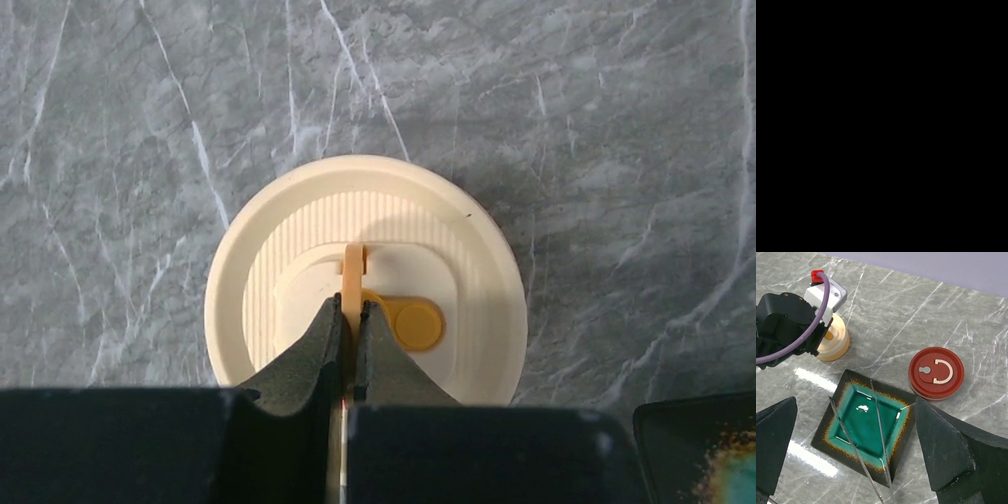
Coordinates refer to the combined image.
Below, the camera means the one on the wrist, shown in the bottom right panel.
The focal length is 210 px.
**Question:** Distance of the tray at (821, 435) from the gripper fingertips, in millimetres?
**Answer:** 377

